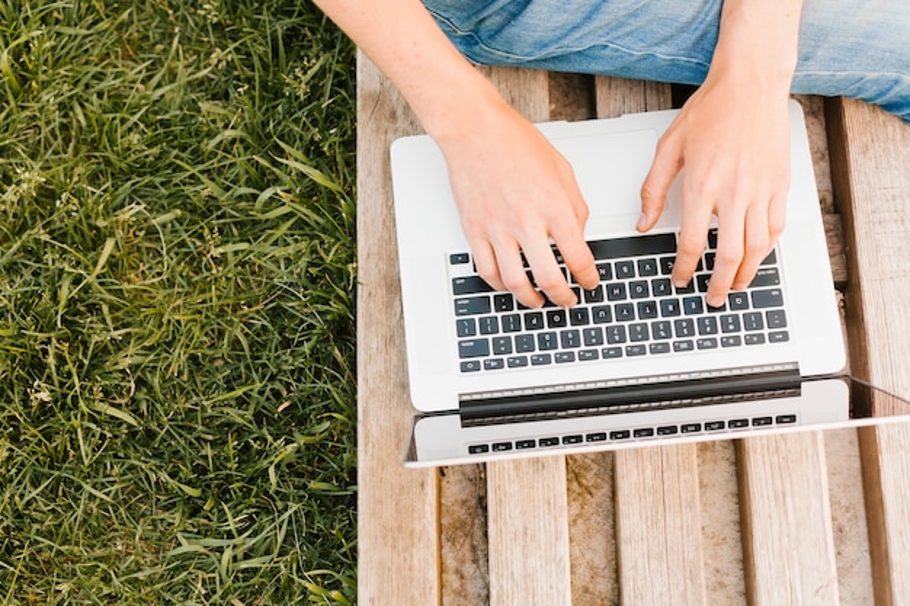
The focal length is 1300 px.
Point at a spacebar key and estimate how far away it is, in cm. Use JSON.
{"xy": [633, 246], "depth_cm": 108.9}
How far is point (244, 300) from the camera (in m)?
1.326
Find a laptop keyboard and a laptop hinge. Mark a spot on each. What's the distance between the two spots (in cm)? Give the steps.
Laptop keyboard: at (615, 311), depth ≈ 107.9 cm
Laptop hinge: at (631, 396), depth ≈ 107.1 cm
Gap in the image plane ≈ 7.0 cm
Depth gap = 107.9 - 107.1 = 0.8 cm
Straight-line distance = √(gap in the image plane² + depth gap²) = √(7.0² + 0.8²) = 7.0 cm
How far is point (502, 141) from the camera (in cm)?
105.0
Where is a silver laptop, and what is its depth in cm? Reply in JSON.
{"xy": [614, 324], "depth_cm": 107.8}
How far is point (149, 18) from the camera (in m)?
1.399
